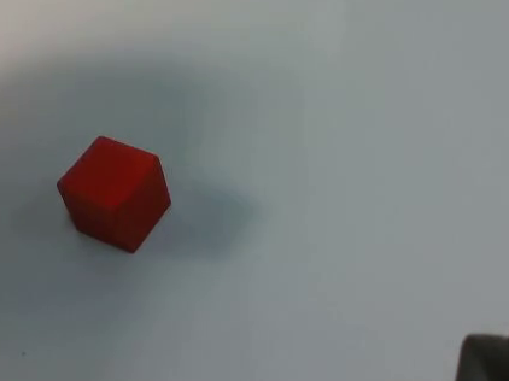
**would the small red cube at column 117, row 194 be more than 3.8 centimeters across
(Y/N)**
Y

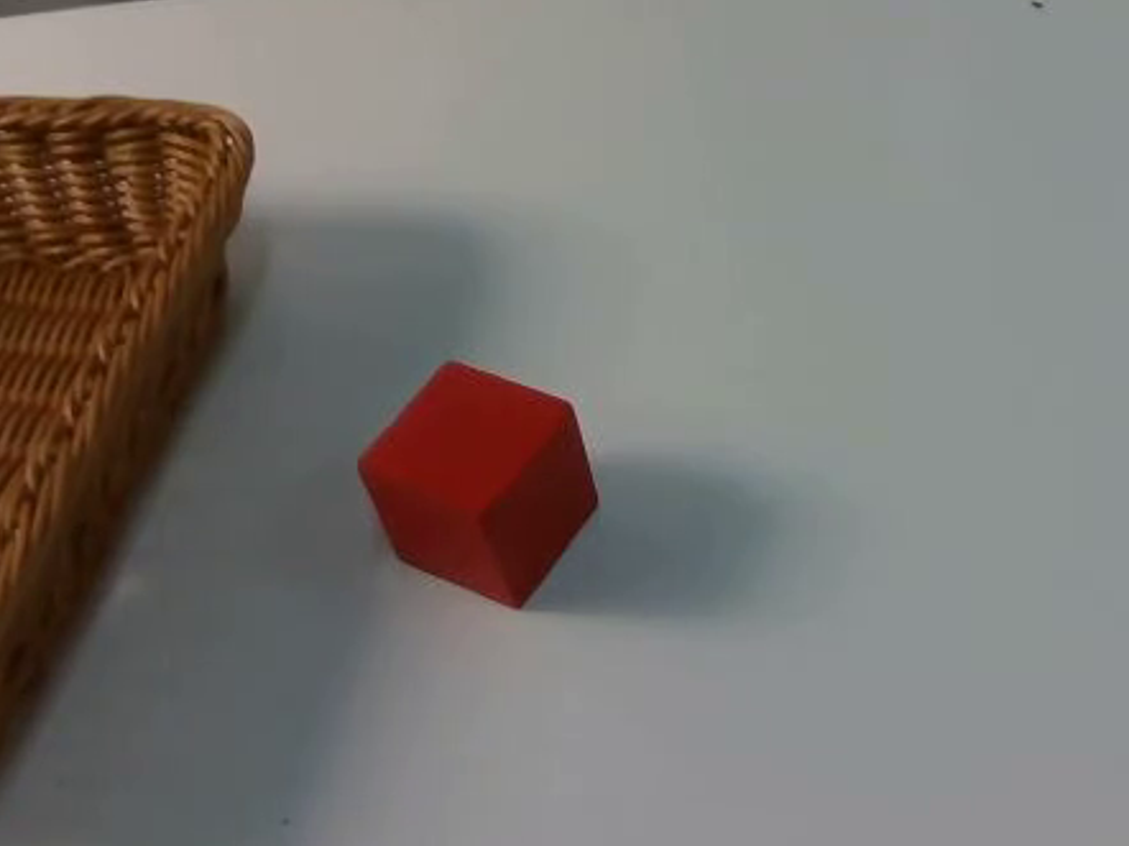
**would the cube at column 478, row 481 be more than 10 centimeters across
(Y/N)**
N

